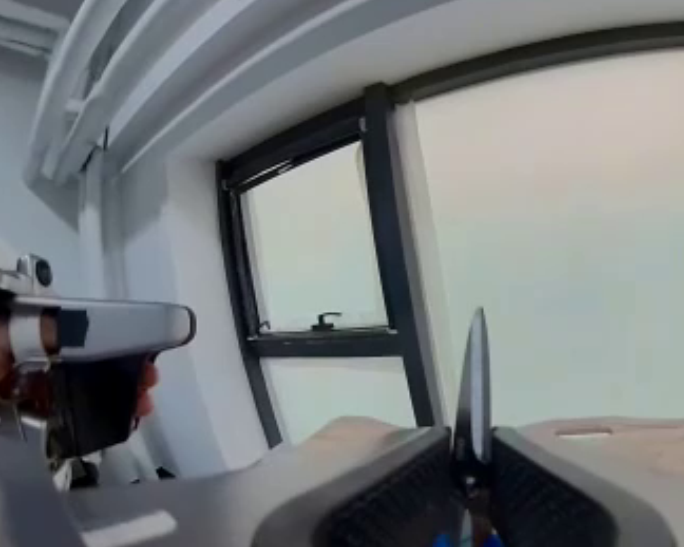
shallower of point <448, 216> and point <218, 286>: Point <448, 216>
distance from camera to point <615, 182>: 0.66 m
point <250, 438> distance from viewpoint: 1.54 m
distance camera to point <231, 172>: 1.60 m
